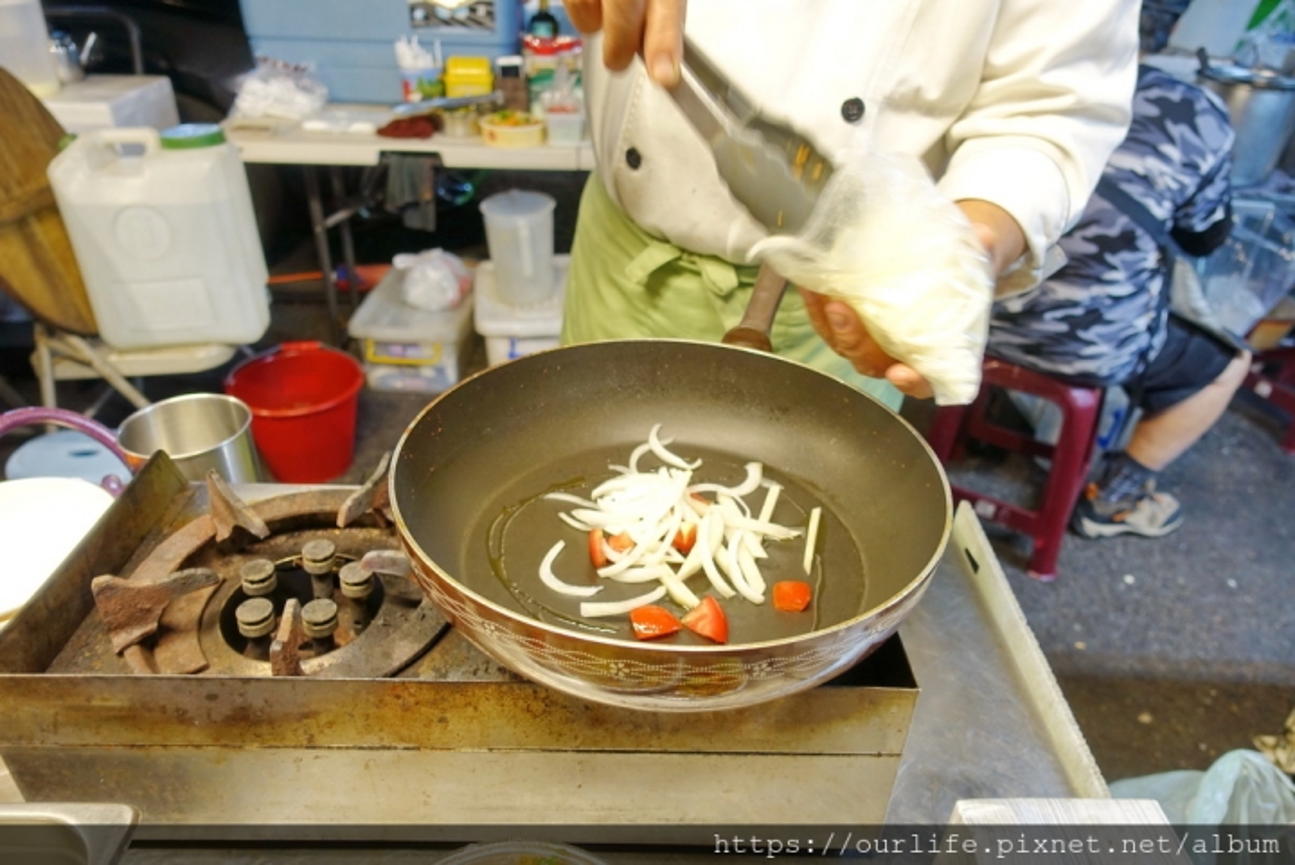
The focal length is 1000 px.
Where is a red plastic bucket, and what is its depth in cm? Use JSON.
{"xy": [301, 409], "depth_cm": 149.1}
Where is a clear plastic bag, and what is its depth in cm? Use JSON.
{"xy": [898, 267], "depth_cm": 69.2}
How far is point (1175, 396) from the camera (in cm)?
148.0
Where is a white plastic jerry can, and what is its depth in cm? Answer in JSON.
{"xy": [164, 236], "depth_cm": 139.8}
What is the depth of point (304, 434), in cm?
151.9
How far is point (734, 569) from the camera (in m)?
0.726
